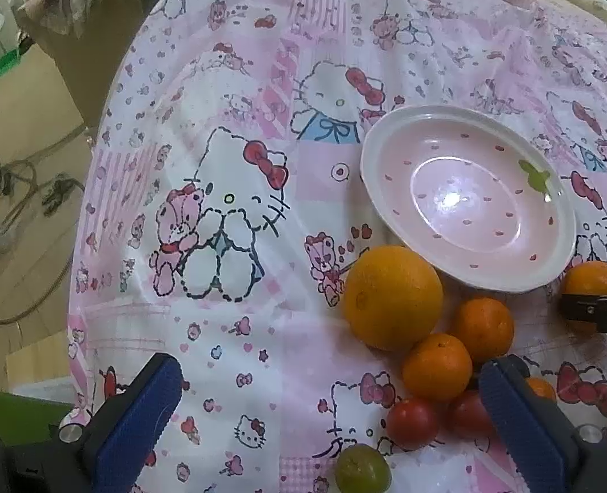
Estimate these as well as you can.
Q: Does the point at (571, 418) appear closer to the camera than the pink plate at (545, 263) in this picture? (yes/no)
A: Yes.
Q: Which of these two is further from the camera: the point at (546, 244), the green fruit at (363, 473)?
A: The point at (546, 244).
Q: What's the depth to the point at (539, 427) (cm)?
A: Around 6.0 cm.
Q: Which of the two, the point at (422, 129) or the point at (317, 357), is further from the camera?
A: The point at (422, 129).
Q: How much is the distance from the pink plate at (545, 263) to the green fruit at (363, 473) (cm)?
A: Around 20.7 cm.
